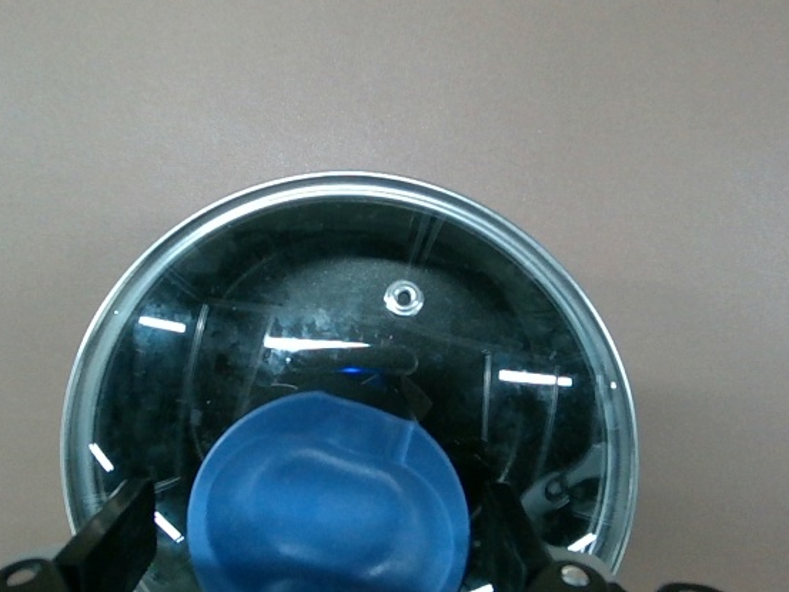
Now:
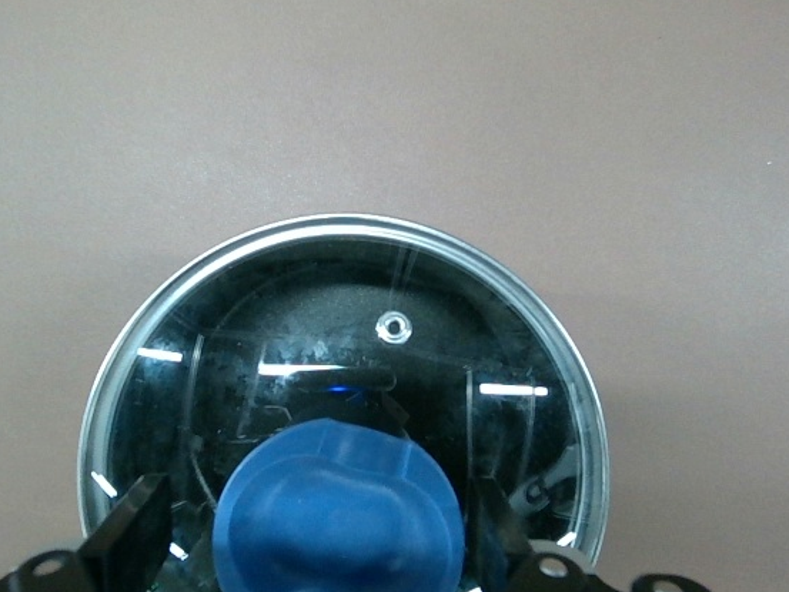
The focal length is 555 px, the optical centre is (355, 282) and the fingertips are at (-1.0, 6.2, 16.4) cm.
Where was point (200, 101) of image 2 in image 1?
[215, 58]
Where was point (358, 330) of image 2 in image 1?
[365, 299]
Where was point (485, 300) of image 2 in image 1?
[508, 275]
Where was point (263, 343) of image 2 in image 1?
[262, 310]
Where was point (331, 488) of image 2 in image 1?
[321, 470]
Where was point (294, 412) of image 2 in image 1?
[294, 387]
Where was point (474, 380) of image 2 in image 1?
[493, 365]
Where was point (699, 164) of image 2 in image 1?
[754, 142]
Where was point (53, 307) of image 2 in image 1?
[56, 269]
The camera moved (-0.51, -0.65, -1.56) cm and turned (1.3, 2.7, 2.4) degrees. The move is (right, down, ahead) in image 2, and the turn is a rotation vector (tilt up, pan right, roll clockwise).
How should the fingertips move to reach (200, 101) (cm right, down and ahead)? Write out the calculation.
Same point in image 1: (215, 58)
Lens distortion: small
With the camera's turn undone = (215, 58) rotated by (-1.3, -2.7, -2.4) degrees = (179, 76)
Parallax in y = 76 - 101 = -25 px
Pixels from centre = 76 - 282 = -206 px
Depth = (focal length * move down - pixels from centre * move ahead) / parallax = (555 * (-0.65) - (-206) * (-1.56)) / (-25) = (-360.75 - 321.36) / (-25) = -682.11 / (-25) = 27.3 cm
Right of the camera = (x - centre x) * depth / focal length = (200 - 355) * 27.3 / 555 = -7.6 cm
Down from the camera = (y - centre y) * depth / focal length = (101 - 282) * 27.3 / 555 = -8.9 cm
From the fingertips = (right, down, depth) - fingertips = (-7.6, -8.9, 27.3) - (-1.0, 6.2, 16.4) = (-6.6, -15.1, 10.9) cm
Between the fingers? no
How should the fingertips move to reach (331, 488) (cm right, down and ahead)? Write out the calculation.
Same point in image 1: (321, 470)
Lens distortion: small
With the camera's turn undone = (321, 470) rotated by (-1.3, -2.7, -2.4) degrees = (303, 487)
Parallax in x = 303 - 331 = -28 px
Pixels from centre = 303 - 355 = -52 px
Depth = (focal length * move right - pixels from centre * move ahead) / parallax = (555 * (-0.51) - (-52) * (-1.56)) / (-28) = (-283.05 - 81.12) / (-28) = -364.17 / (-28) = 13.0 cm
Right of the camera = (x - centre x) * depth / focal length = (331 - 355) * 13.0 / 555 = -0.6 cm
Down from the camera = (y - centre y) * depth / focal length = (488 - 282) * 13.0 / 555 = 4.8 cm
From the fingertips = (right, down, depth) - fingertips = (-0.6, 4.8, 13.0) - (-1.0, 6.2, 16.4) = (0.4, -1.4, -3.4) cm
Between the fingers? maybe
